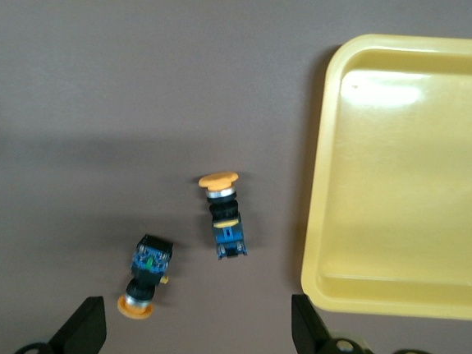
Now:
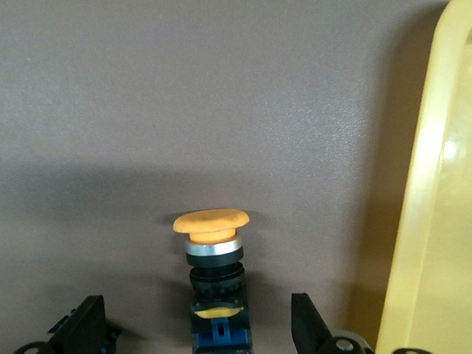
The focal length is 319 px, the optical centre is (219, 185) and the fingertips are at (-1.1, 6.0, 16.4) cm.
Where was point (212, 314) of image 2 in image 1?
[223, 226]
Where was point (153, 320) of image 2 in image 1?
[191, 236]
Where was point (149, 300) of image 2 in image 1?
[187, 225]
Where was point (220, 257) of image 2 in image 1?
[224, 197]
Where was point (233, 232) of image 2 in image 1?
[230, 184]
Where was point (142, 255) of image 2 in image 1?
[180, 201]
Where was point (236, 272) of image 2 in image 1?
[233, 204]
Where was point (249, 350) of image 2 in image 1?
[242, 242]
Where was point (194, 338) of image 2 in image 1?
[215, 238]
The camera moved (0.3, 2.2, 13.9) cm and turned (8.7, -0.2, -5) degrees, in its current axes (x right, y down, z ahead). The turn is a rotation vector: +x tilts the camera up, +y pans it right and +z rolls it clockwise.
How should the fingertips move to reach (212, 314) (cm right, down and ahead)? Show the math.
Match in image 1: (223, 226)
Lens distortion: small
Corrected for the turn = (223, 226) rotated by (-8.7, 0.2, 5) degrees = (218, 277)
Shift in y = 277 - 314 = -37 px
Pixels from centre = 277 - 185 = 92 px
Depth = (focal length * move down - pixels from centre * move ahead) / shift = (319 * 2.2 - 92 * 13.9) / (-37) = (701.8 - 1278.8) / (-37) = -577 / (-37) = 15.6 cm
Right of the camera = (x - centre x) * depth / focal length = (212 - 219) * 15.6 / 319 = -0.3 cm
Down from the camera = (y - centre y) * depth / focal length = (314 - 185) * 15.6 / 319 = 6.3 cm
From the fingertips = (right, down, depth) - fingertips = (-0.3, 6.3, 15.6) - (-1.1, 6.0, 16.4) = (0.8, 0.3, -0.8) cm
Between the fingers? yes
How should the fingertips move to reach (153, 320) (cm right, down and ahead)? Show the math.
Match in image 1: (191, 236)
Lens distortion: small
Corrected for the turn = (191, 236) rotated by (-8.7, 0.2, 5) degrees = (184, 284)
Shift in y = 284 - 320 = -36 px
Pixels from centre = 284 - 185 = 99 px
Depth = (focal length * move down - pixels from centre * move ahead) / shift = (319 * 2.2 - 99 * 13.9) / (-36) = (701.8 - 1376.1) / (-36) = -674.3 / (-36) = 18.7 cm
Right of the camera = (x - centre x) * depth / focal length = (153 - 219) * 18.7 / 319 = -3.9 cm
Down from the camera = (y - centre y) * depth / focal length = (320 - 185) * 18.7 / 319 = 7.9 cm
From the fingertips = (right, down, depth) - fingertips = (-3.9, 7.9, 18.7) - (-1.1, 6.0, 16.4) = (-2.8, 1.9, 2.3) cm
Between the fingers? no
